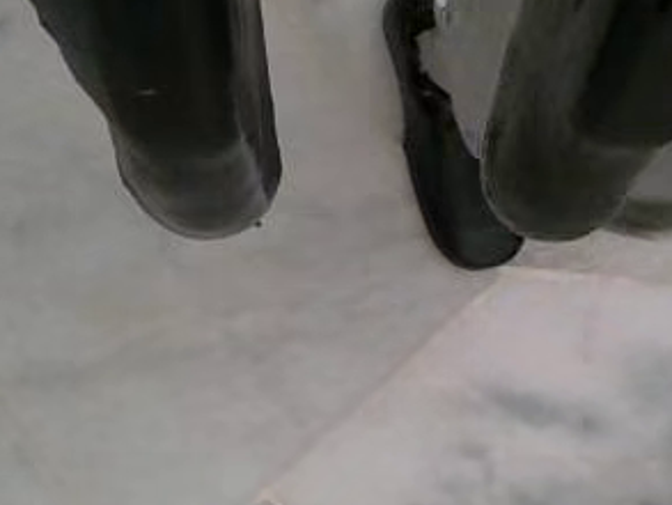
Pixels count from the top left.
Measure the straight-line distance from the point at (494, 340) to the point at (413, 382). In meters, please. 0.060 m
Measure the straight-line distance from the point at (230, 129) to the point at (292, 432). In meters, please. 0.538 m
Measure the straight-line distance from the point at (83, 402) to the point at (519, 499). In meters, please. 0.293 m
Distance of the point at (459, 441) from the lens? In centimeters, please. 59.7 cm
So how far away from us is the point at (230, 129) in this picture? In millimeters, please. 78 mm
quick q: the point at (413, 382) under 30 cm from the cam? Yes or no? no
